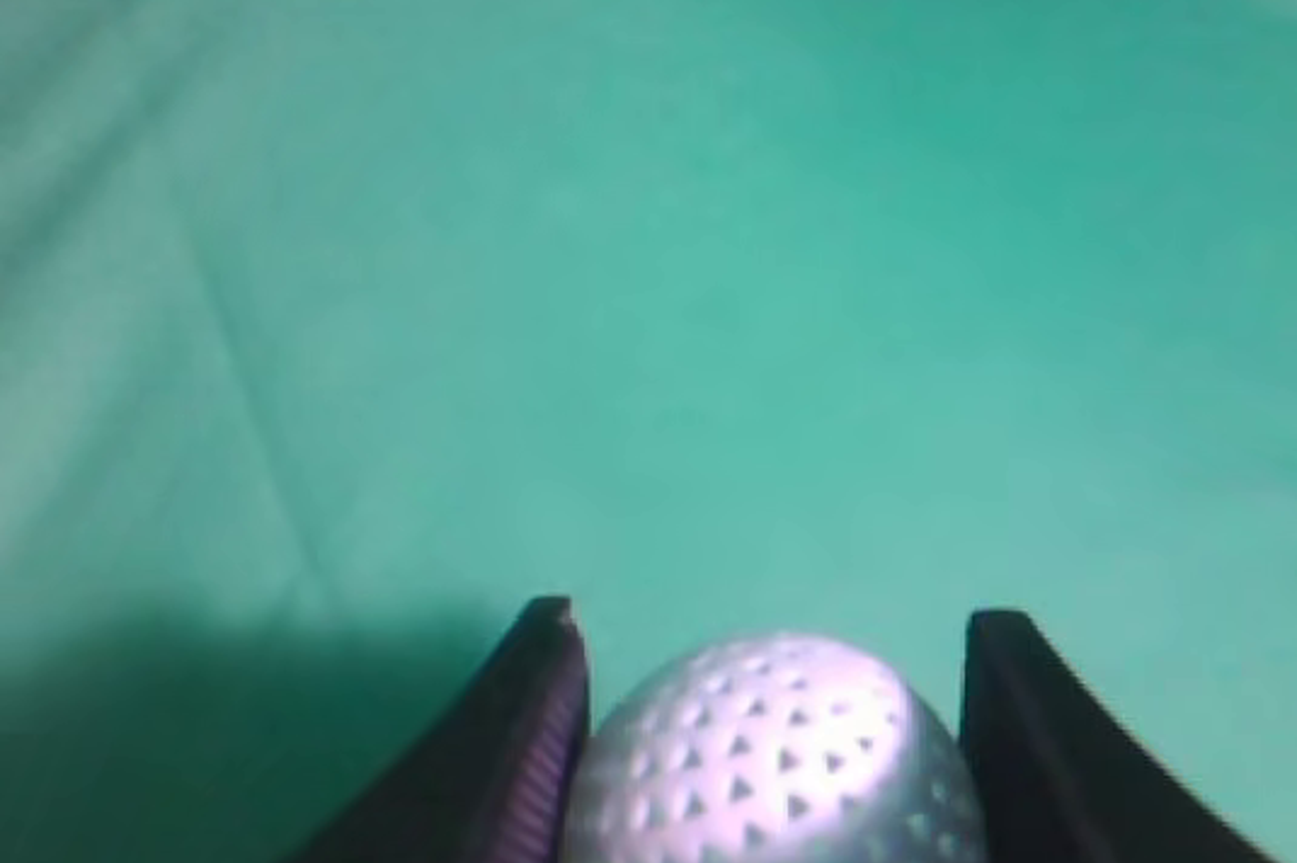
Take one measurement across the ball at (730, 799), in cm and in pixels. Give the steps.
Physical size ≈ 3.3 cm
Opposite edges: (573, 799), (975, 799)
Size in the image = 975 - 573 = 402 px
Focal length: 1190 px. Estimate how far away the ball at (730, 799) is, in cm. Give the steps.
Depth = focal length × physical size / size in the image = 1190 × 3.3 / 402 = 9.8 cm
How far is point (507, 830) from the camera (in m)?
0.080
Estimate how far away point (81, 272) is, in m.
0.280
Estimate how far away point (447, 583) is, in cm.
22.2
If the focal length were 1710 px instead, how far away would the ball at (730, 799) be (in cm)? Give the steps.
Depth = focal length × physical size / size in the image = 1710 × 3.3 / 402 = 14.0 cm
